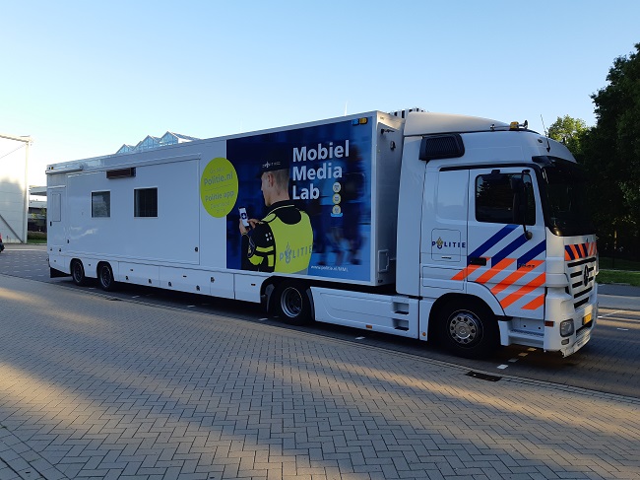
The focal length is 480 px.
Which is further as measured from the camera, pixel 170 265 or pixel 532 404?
pixel 170 265

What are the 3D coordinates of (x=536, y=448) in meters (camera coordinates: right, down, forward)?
(1.73, 1.67, 3.88)

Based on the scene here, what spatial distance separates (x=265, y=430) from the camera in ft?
13.6

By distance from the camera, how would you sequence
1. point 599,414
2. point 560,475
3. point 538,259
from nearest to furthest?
point 560,475 < point 599,414 < point 538,259

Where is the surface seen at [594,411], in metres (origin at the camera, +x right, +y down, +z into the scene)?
(2.77, 1.73, 4.89)

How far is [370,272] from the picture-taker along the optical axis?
7.38 meters

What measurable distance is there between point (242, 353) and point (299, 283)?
2186 mm

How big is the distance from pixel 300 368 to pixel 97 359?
263 centimetres

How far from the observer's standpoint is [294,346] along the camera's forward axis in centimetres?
716

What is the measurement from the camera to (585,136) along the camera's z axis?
26453mm

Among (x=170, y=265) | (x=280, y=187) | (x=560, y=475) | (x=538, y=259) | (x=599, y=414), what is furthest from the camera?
(x=170, y=265)

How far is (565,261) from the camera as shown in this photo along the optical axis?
600 centimetres

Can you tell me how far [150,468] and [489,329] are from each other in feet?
15.4

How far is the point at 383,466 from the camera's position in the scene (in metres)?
3.54

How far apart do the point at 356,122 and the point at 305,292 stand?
302 centimetres

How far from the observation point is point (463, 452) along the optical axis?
12.4ft

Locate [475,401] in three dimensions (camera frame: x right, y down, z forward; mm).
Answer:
(1607, 1673, 5020)

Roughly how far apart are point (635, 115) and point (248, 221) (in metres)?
19.0

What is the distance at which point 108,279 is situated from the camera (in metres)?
12.7

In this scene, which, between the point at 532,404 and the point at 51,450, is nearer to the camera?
the point at 51,450

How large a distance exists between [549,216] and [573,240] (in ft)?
1.82

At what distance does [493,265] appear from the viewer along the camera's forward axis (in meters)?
6.35

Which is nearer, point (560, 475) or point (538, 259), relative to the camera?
point (560, 475)
